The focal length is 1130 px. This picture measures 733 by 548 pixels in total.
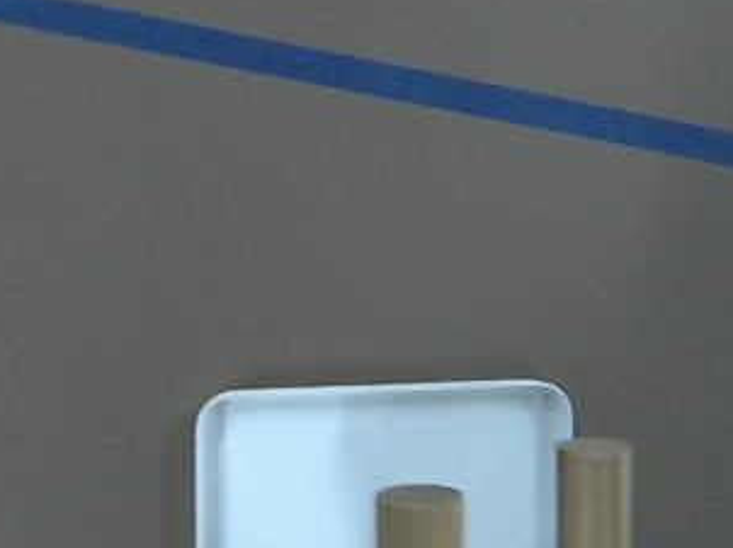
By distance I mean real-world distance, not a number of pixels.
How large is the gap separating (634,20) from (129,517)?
0.670 ft

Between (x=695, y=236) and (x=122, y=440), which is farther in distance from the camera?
(x=695, y=236)

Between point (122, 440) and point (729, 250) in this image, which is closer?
point (122, 440)

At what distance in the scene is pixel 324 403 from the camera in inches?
12.56

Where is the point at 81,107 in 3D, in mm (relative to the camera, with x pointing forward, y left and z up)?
(309, 79, 46)

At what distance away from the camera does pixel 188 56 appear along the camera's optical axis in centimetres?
31.3

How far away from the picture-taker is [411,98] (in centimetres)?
32.4

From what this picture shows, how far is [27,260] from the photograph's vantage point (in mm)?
308

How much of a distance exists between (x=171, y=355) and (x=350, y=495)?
0.212 feet

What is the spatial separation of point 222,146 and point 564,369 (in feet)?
0.390

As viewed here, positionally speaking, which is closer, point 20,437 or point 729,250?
point 20,437

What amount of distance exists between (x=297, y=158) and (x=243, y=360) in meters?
0.059

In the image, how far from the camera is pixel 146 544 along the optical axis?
1.037 ft

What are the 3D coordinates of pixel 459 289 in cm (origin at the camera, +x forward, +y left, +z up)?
(32.8, -2.7, -0.4)

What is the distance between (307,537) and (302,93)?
126 millimetres

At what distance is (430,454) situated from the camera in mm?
325

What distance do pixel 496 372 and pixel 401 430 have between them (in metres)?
0.033

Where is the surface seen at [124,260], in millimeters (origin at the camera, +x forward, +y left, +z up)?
(313, 67, 4)

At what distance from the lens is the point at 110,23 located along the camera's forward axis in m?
0.310

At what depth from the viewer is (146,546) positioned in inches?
12.44

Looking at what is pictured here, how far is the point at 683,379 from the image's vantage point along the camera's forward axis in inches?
13.40
